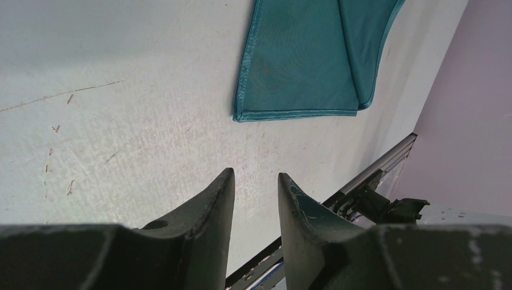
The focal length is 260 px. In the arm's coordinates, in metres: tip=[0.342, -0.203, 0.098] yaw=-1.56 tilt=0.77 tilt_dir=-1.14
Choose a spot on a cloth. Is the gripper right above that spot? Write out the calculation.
Cloth: pixel (315, 43)
Going straight down, the gripper lands at: (180, 122)
Error right in the image ≈ 0.159 m
Error up in the image ≈ 0.035 m
Image right, in the arm's axes = (cos(yaw), sin(yaw)) = (cos(-1.56), sin(-1.56)) = (0.011, -1.000)
Image up, in the arm's axes = (-sin(yaw), cos(yaw)) = (1.000, 0.011)
Move = error right * image right + error up * image up = 0.159 * (0.011, -1.000) + 0.035 * (1.000, 0.011) = (0.037, -0.159) m
New position = tip + move = (0.342, -0.203) + (0.037, -0.159) = (0.379, -0.362) m
Distance to move = sqrt(0.037^2 + (-0.159)^2) = 0.163 m
Lined up (within 0.02 m)? 0.163 >= 0.02, so no
